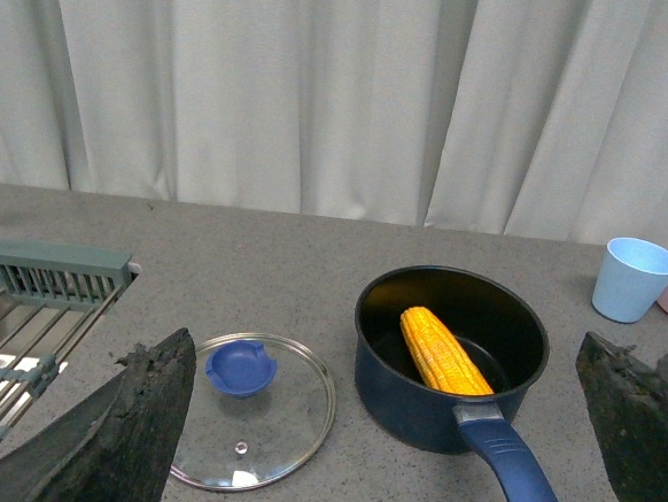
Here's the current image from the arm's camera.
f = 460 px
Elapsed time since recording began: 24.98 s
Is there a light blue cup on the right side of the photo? Yes, there is a light blue cup on the right side.
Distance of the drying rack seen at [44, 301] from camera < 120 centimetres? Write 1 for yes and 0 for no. 1
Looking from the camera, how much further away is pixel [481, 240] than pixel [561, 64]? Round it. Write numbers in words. twelve centimetres
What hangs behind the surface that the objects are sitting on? A pale grey or white curtain hangs behind the surface.
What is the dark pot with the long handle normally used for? It is normally used for cooking food on a stove.
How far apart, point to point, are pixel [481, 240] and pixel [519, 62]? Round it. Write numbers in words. twenty-five centimetres
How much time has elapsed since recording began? 24.98 seconds
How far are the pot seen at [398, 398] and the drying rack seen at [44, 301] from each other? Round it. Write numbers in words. fifty-three centimetres
